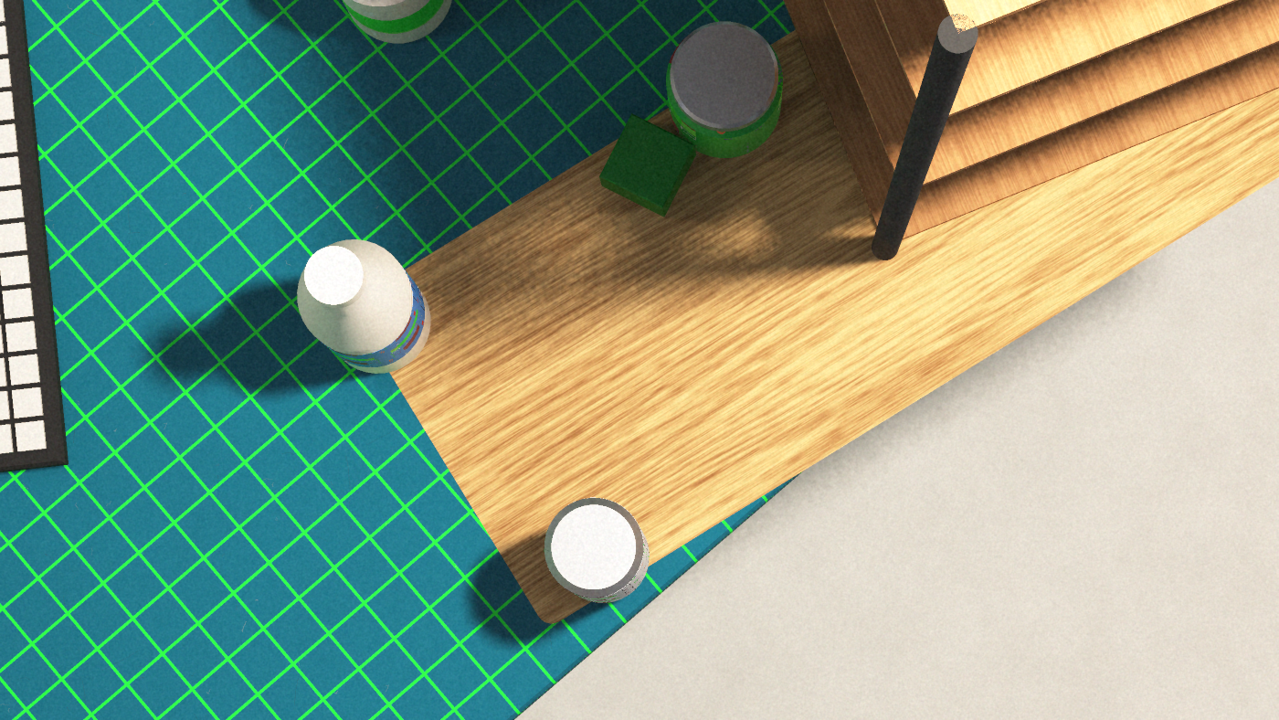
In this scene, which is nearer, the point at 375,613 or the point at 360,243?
the point at 360,243

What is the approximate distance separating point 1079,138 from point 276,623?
0.534 meters

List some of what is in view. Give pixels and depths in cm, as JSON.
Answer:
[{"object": "jar", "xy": [724, 90], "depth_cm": 196.4}, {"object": "can", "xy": [597, 550], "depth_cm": 191.0}]

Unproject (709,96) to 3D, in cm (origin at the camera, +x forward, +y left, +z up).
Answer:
(196.4, -3.8, 14.4)

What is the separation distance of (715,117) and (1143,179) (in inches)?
10.41

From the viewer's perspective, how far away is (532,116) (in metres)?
2.068

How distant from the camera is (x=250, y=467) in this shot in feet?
6.737

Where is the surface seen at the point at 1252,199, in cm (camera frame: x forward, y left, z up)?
(299.0, -50.9, 13.3)

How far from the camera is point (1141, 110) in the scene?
6.732ft

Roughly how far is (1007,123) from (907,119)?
0.166 feet

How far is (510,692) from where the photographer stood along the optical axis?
2038 millimetres

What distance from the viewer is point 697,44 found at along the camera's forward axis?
1.966 metres

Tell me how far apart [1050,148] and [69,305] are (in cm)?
56.8

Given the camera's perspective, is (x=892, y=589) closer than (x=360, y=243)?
No

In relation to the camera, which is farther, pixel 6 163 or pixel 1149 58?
pixel 6 163

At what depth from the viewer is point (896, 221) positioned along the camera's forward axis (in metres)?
1.884

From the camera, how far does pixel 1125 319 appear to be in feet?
9.790

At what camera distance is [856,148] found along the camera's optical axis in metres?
2.054
